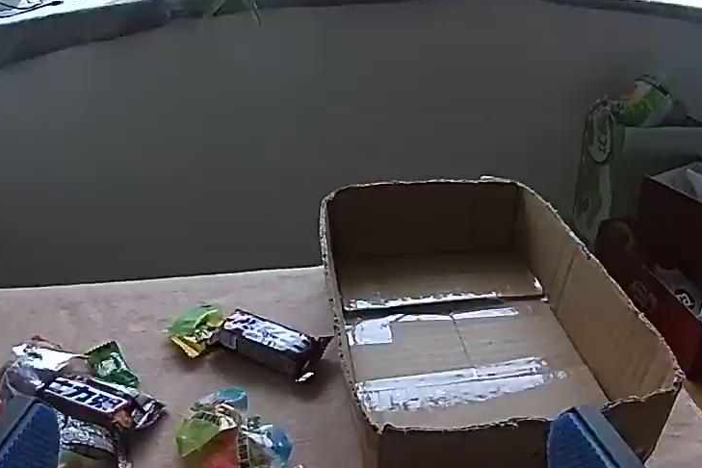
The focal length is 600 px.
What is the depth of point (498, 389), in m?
0.342
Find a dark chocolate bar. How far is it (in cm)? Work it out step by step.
Pixel: (249, 334)
Edges: (226, 319), (318, 361)
Apparent span = sqrt((318 - 226)^2 + (361 - 319)^2) = 101 px
Real span ≈ 6.8 cm
Depth = focal length * real span / apparent span = 600 * 6.8 / 101 = 40.4 cm
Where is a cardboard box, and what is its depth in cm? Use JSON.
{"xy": [475, 317], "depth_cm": 40.9}
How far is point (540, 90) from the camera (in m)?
0.877
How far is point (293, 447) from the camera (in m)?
0.318
